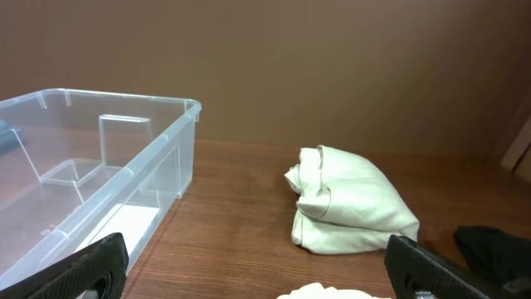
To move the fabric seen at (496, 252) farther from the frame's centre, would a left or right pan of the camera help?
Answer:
left
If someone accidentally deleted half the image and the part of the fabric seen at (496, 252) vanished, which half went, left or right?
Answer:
right
